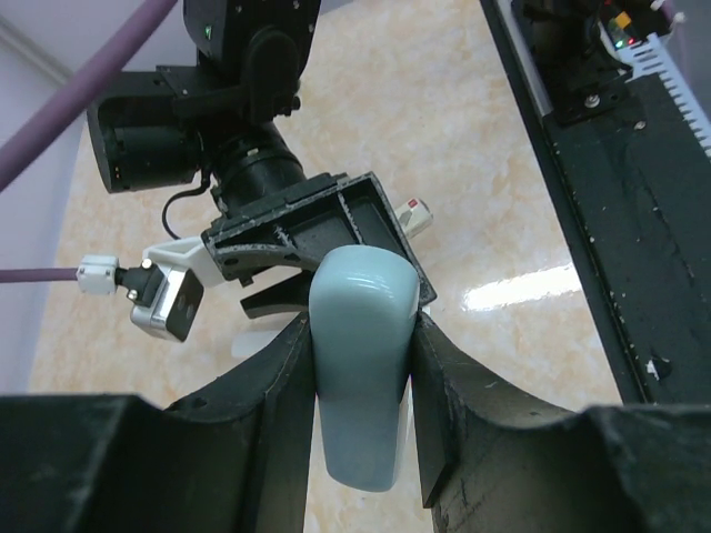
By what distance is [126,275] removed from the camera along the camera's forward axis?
0.25 meters

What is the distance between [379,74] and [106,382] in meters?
0.53

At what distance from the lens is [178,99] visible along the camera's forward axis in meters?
0.25

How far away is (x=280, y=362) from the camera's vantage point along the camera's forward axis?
0.10 metres

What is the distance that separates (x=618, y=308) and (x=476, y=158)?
0.21 meters

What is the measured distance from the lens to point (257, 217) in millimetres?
234

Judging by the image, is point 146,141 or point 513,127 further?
point 513,127

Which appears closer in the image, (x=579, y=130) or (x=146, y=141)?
(x=146, y=141)

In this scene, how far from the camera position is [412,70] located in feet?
1.81

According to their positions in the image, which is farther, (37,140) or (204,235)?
(204,235)

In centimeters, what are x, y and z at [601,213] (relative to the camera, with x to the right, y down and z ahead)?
(22.3, -5.0, 40.0)

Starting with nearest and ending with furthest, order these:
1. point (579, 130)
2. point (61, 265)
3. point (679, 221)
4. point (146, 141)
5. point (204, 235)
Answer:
point (204, 235), point (146, 141), point (679, 221), point (579, 130), point (61, 265)

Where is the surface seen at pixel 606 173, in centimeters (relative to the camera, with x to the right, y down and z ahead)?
(23.4, -8.9, 41.1)

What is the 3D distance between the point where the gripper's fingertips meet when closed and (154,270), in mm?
161

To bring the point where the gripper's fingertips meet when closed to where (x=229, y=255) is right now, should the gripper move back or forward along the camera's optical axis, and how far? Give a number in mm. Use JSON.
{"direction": "forward", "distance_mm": 77}

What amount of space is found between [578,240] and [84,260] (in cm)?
39.6

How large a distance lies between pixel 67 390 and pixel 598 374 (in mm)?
620

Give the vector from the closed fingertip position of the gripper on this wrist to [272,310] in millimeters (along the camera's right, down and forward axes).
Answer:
(-64, 12, 162)

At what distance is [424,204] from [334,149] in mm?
162

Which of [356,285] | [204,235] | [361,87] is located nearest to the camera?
[356,285]

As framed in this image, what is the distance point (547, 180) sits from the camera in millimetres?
440

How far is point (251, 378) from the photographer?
0.09 meters

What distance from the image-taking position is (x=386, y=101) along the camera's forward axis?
54.9 centimetres

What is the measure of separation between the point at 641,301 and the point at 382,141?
0.32m

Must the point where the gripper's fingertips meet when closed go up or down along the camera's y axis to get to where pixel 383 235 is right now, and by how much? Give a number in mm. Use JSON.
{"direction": "up", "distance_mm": 37}

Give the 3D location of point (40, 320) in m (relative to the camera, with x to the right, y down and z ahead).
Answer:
(-0.472, 0.078, 0.631)

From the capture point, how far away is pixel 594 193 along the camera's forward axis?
40.9 cm
